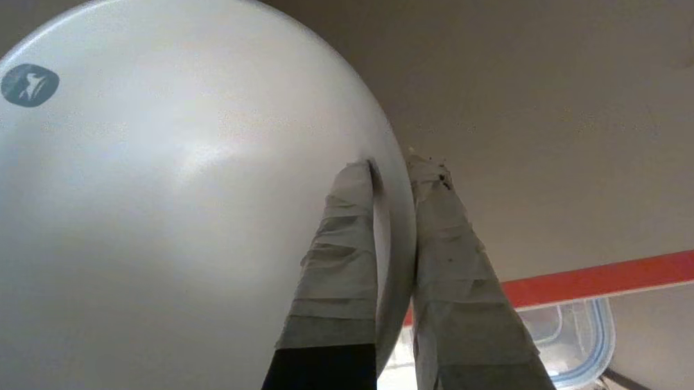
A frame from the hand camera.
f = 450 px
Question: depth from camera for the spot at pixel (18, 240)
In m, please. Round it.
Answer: Approximately 0.13m

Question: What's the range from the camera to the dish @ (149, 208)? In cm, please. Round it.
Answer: Approximately 16cm

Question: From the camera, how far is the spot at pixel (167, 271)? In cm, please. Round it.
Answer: Approximately 16cm

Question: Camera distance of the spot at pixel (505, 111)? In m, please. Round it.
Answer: Approximately 0.17m

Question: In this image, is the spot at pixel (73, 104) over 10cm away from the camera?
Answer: Yes

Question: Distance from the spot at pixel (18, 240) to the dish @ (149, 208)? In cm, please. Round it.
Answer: Approximately 4cm

